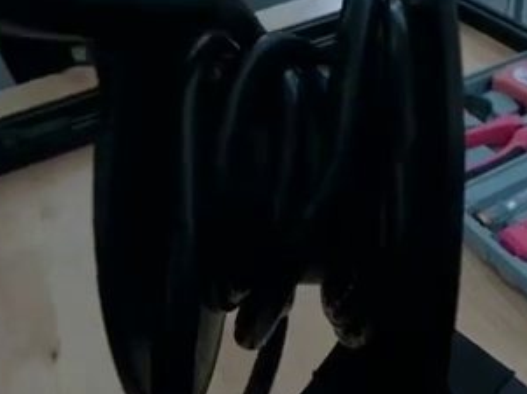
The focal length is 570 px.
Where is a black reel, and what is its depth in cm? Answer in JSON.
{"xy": [281, 156], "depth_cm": 8.7}
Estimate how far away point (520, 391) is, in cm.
7.0
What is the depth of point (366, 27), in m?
0.083
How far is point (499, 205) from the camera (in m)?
0.389
